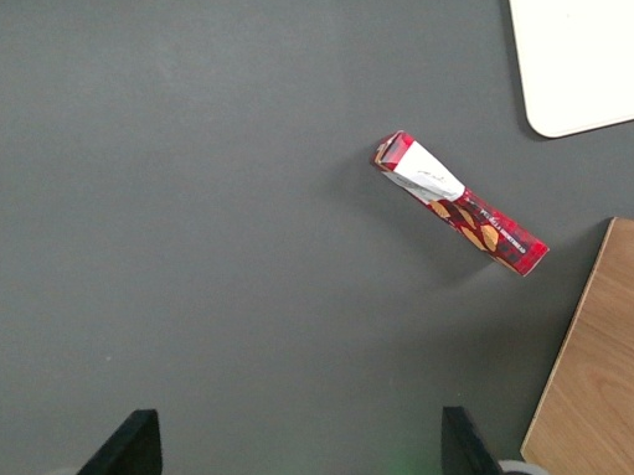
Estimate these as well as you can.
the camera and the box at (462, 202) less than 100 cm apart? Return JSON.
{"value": true}
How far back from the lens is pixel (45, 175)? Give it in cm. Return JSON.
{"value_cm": 61.9}
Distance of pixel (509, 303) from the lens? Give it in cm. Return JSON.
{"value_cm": 63.3}
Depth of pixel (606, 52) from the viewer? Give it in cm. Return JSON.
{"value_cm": 57.1}
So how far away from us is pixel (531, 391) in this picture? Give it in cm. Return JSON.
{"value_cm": 65.4}
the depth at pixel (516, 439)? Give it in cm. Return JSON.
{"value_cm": 66.8}
